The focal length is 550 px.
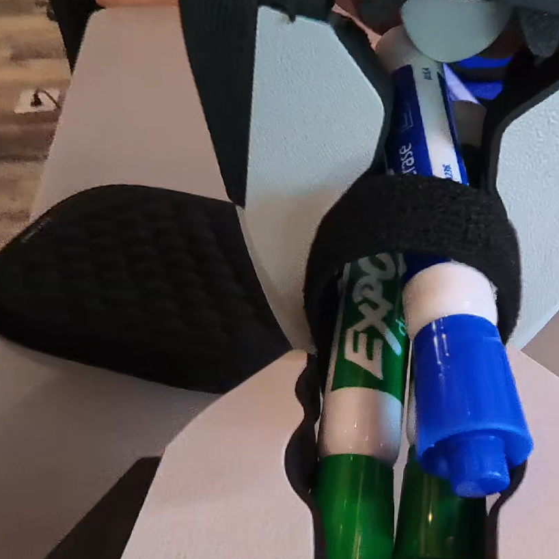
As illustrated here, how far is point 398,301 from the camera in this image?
0.115 meters

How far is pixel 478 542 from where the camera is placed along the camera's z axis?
8.0cm

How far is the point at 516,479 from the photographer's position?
0.255 feet

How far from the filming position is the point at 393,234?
0.329ft

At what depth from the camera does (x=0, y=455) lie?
0.263 m

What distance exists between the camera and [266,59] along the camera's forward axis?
0.383 ft

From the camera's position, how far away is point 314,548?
7.1 centimetres

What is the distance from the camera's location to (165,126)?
0.477m
